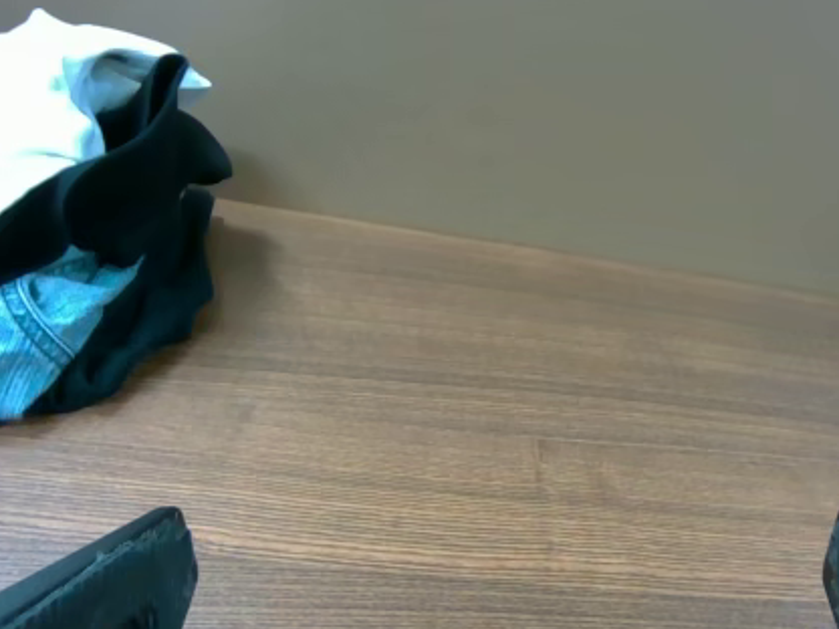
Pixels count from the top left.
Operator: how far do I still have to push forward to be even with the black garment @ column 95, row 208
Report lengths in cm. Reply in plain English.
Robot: I'd say 27.5cm.
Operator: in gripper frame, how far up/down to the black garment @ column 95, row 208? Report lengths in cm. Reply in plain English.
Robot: Go 3.5cm down.
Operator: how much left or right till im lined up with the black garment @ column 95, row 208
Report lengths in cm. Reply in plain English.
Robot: Around 23.2cm left.
